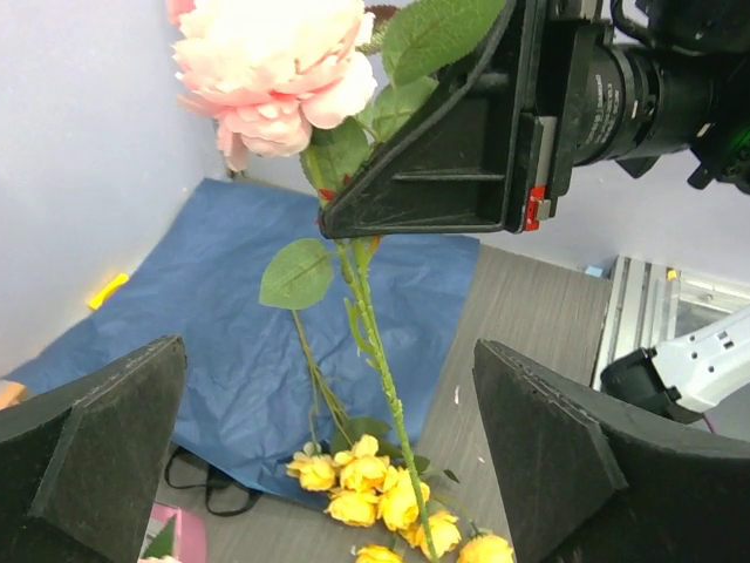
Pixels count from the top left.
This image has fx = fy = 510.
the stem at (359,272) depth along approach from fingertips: 8.1 centimetres.
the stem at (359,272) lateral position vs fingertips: Right 1.4 centimetres.
